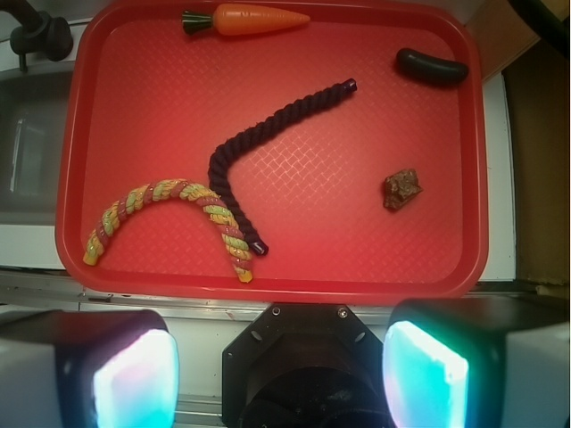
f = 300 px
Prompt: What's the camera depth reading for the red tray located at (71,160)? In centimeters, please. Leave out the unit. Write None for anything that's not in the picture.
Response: 26.8

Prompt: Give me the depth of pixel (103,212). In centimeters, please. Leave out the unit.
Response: 27.6

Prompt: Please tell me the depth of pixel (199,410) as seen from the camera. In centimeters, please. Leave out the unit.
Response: 26.4

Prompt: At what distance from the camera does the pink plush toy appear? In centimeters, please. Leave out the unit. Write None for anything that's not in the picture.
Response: None

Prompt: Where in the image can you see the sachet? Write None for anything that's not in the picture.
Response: None

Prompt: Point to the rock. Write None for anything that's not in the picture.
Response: (402,189)

